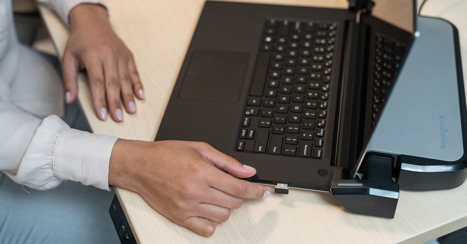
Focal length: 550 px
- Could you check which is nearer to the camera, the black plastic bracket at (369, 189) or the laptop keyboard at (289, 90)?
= black plastic bracket
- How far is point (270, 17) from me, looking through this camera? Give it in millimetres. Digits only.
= 895
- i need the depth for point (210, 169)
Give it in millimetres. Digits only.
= 663
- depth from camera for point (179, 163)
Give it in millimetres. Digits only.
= 673
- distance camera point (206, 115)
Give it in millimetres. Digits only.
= 756
